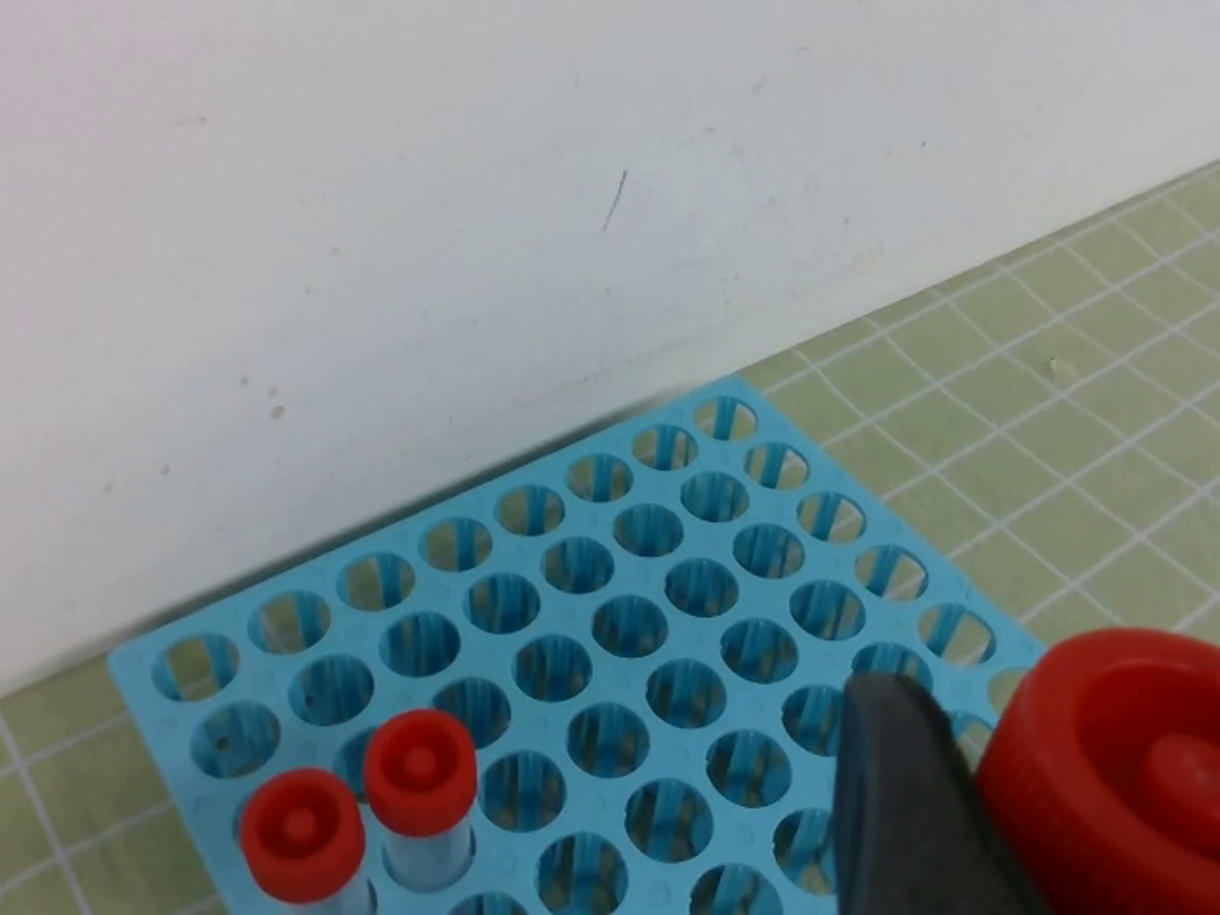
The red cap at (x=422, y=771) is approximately 28 mm in width.
